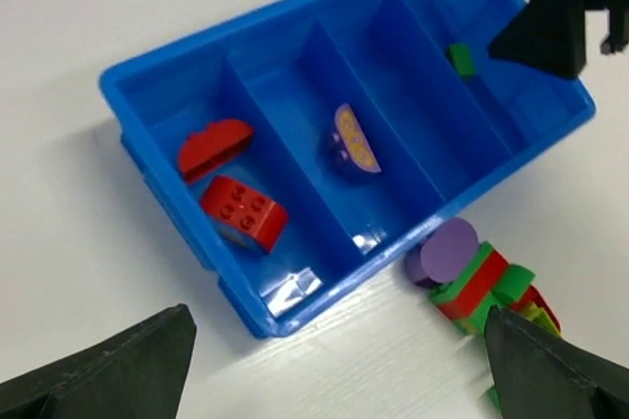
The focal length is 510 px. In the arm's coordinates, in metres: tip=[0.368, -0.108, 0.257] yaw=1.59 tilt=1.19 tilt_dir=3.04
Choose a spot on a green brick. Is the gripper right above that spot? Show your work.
Green brick: at (447, 293)
Spot straight below the gripper: (250, 377)
Offset right in the picture ~ 0.150 m
Offset up in the picture ~ 0.067 m
Picture right, in the arm's axes = (cos(yaw), sin(yaw)) = (cos(1.59), sin(1.59)) = (-0.019, 1.000)
Picture up, in the arm's axes = (-sin(yaw), cos(yaw)) = (-1.000, -0.019)
Move = offset right * picture right + offset up * picture up = 0.150 * (-0.019, 1.000) + 0.067 * (-1.000, -0.019) = (-0.070, 0.149) m
New position = tip + move = (0.368, -0.108) + (-0.070, 0.149) = (0.298, 0.041) m
Distance to move = sqrt((-0.070)**2 + 0.149**2) = 0.165 m
Lined up (within 0.02 m)? 0.165 >= 0.02, so no
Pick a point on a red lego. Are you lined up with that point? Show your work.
Red lego: at (249, 219)
Spot straight below the gripper: (250, 377)
Offset right in the picture ~ -0.011 m
Offset up in the picture ~ 0.106 m
Picture right, in the arm's axes = (cos(yaw), sin(yaw)) = (cos(1.59), sin(1.59)) = (-0.019, 1.000)
Picture up, in the arm's axes = (-sin(yaw), cos(yaw)) = (-1.000, -0.019)
Move = offset right * picture right + offset up * picture up = -0.011 * (-0.019, 1.000) + 0.106 * (-1.000, -0.019) = (-0.106, -0.013) m
New position = tip + move = (0.368, -0.108) + (-0.106, -0.013) = (0.262, -0.121) m
Distance to move = sqrt((-0.106)**2 + (-0.013)**2) = 0.107 m
Lined up (within 0.02 m)? 0.107 >= 0.02, so no
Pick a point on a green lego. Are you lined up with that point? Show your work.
Green lego: at (457, 52)
Spot straight below the gripper: (250, 377)
Offset right in the picture ~ 0.170 m
Offset up in the picture ~ 0.294 m
Picture right, in the arm's axes = (cos(yaw), sin(yaw)) = (cos(1.59), sin(1.59)) = (-0.019, 1.000)
Picture up, in the arm's axes = (-sin(yaw), cos(yaw)) = (-1.000, -0.019)
Move = offset right * picture right + offset up * picture up = 0.170 * (-0.019, 1.000) + 0.294 * (-1.000, -0.019) = (-0.297, 0.164) m
New position = tip + move = (0.368, -0.108) + (-0.297, 0.164) = (0.071, 0.056) m
Distance to move = sqrt((-0.297)**2 + 0.164**2) = 0.339 m
Lined up (within 0.02 m)? 0.339 >= 0.02, so no
